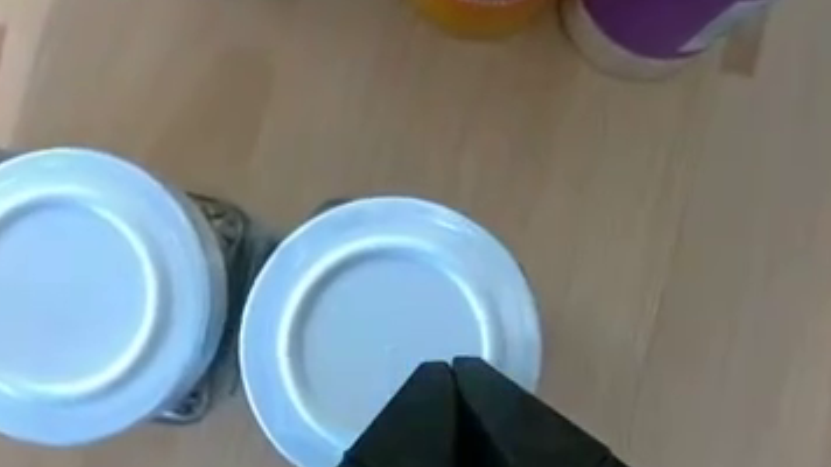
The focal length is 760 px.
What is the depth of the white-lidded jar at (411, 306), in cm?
11.2
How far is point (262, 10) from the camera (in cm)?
22.2
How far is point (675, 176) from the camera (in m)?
0.220
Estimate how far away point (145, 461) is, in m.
0.218
